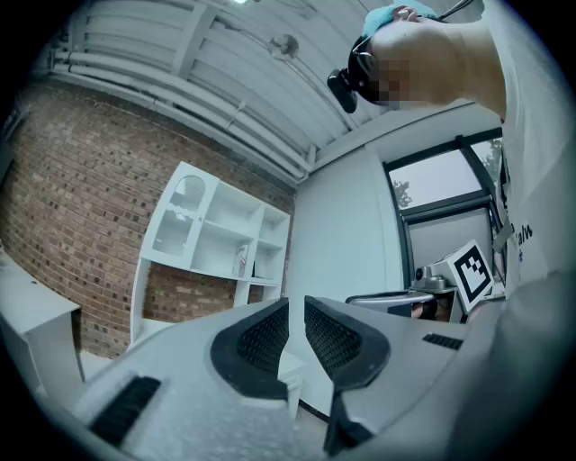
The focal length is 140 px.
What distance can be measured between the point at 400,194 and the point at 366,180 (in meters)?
0.379

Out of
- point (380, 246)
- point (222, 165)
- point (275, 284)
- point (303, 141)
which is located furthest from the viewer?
point (303, 141)

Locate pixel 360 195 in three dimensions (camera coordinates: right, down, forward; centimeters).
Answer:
(63.3, -32.3, 116.6)

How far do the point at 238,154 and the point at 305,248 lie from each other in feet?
4.323

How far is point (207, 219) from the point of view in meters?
1.008

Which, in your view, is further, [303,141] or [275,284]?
[303,141]

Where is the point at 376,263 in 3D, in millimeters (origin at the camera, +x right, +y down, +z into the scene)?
(618, 240, 891)

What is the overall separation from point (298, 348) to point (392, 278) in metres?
1.053

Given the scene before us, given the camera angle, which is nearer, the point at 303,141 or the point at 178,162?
the point at 178,162

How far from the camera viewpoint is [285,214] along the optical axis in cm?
129.1

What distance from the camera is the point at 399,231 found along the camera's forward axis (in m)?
0.952

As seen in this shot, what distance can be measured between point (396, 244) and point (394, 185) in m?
0.759

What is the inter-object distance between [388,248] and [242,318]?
104.6cm

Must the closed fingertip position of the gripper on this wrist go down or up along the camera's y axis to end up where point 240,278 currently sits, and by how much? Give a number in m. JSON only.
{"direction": "down", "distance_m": 0.285}

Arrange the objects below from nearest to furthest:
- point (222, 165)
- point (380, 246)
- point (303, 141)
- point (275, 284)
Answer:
point (380, 246) → point (275, 284) → point (222, 165) → point (303, 141)

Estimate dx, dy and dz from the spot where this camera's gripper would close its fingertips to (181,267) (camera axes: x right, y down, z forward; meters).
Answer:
(-0.637, 0.158, 0.526)

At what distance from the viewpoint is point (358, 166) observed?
127.7cm

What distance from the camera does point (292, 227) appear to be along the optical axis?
5.654ft

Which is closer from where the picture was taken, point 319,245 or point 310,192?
point 319,245

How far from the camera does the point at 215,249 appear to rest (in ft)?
3.344

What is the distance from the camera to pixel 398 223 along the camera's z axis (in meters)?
0.978

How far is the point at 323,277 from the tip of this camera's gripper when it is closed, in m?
1.165

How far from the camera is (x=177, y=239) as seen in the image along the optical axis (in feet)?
2.159

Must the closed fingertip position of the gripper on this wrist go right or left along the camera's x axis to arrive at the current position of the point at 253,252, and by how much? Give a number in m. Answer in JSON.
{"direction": "left", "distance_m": 0.302}

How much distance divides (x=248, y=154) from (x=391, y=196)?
5.159 feet

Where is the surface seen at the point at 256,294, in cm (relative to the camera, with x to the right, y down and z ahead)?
(-34.4, 61.5, 121.0)

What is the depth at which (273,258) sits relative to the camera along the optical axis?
1.252 metres
